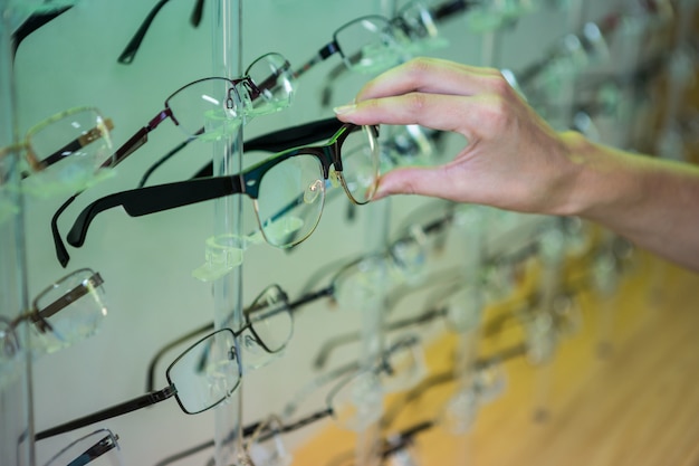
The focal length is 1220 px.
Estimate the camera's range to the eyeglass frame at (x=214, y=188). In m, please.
The estimated depth of the eyeglass frame at (x=214, y=188) from the camera is 0.628 metres.

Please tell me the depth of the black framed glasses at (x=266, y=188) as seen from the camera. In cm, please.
In camera coordinates, the black framed glasses at (x=266, y=188) has a depth of 64.2 centimetres.

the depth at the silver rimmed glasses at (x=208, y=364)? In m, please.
The silver rimmed glasses at (x=208, y=364) has a depth from the camera of 0.661 metres.

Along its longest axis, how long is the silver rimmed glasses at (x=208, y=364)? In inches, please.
A ruler laid along the silver rimmed glasses at (x=208, y=364) would read about 6.0 inches.

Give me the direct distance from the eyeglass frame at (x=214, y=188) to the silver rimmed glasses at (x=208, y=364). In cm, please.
In the real scene, the eyeglass frame at (x=214, y=188) and the silver rimmed glasses at (x=208, y=364) are separated by 10.0 centimetres, point to point.

